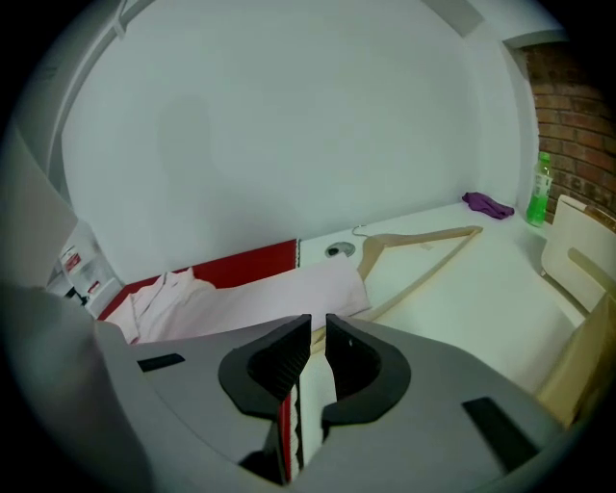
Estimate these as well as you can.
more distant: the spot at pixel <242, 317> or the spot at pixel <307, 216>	the spot at pixel <307, 216>
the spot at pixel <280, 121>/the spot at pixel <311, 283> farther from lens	the spot at pixel <280, 121>
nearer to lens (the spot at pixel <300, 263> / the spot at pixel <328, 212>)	the spot at pixel <300, 263>
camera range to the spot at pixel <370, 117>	283 millimetres
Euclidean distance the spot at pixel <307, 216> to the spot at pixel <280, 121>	251 millimetres
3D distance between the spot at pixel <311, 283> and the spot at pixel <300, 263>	72 millimetres
